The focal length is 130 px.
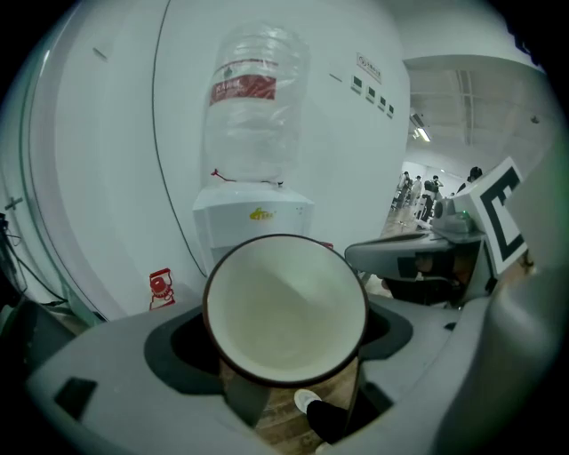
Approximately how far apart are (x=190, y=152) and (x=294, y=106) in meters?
0.348

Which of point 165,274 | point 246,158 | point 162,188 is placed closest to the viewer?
point 246,158

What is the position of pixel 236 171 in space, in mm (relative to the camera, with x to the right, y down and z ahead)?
(-116, -134, 296)

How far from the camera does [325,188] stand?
694 mm

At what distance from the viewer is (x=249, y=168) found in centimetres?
29.0

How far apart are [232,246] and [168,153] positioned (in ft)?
1.257

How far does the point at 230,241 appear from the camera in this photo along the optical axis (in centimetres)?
28.8

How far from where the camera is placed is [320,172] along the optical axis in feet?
2.083

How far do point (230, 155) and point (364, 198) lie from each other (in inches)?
37.21

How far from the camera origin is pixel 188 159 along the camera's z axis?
0.358 meters

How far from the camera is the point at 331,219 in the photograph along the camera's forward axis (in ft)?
2.674

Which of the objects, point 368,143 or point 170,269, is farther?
point 368,143

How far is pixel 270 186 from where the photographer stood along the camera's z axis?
365 millimetres

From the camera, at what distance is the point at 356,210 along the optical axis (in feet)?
2.950

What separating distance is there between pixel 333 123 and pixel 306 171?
0.289 meters

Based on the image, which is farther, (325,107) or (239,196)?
(325,107)

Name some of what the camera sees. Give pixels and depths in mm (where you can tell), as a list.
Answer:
- dispenser (251, 226): 294 mm
- cup (287, 306)

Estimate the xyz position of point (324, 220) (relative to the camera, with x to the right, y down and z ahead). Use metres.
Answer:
(0.245, -0.043, 0.797)
